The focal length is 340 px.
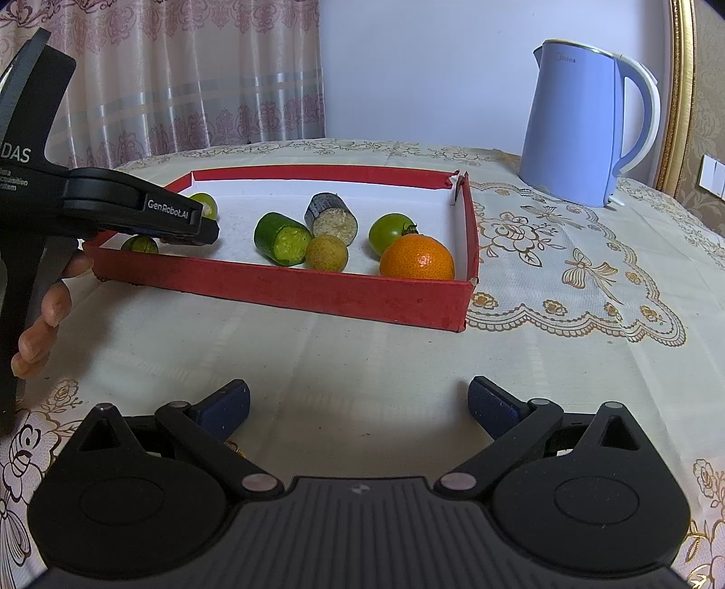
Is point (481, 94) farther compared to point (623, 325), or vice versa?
point (481, 94)

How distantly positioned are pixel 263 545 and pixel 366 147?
1.959ft

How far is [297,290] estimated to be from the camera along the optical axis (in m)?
0.192

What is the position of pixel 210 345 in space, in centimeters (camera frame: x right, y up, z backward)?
(-8.7, -2.5, -18.2)

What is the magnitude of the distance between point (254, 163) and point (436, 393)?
0.471m

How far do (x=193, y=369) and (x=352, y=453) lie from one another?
0.098m

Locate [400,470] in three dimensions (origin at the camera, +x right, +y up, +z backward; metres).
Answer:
(0.016, -0.068, -0.126)

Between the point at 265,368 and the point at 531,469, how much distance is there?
142 millimetres

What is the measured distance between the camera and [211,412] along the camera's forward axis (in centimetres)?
9.6

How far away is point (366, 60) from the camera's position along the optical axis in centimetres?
101.0

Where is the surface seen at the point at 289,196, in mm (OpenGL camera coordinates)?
(-77, 115, -348)

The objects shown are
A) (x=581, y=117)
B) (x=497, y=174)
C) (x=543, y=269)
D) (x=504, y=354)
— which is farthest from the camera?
(x=497, y=174)

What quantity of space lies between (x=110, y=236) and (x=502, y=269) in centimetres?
35.1

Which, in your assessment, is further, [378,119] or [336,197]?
[378,119]

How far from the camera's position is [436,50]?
86.7 cm

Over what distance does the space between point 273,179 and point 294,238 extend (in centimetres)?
15.8

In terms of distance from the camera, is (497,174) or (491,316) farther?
(497,174)

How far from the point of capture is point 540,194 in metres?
0.396

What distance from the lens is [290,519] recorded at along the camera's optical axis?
1.82 inches

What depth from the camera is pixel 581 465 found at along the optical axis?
0.174ft

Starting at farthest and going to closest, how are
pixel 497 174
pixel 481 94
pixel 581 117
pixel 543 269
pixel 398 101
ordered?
pixel 398 101, pixel 481 94, pixel 497 174, pixel 581 117, pixel 543 269

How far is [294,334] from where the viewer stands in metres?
0.190

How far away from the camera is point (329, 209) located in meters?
0.246
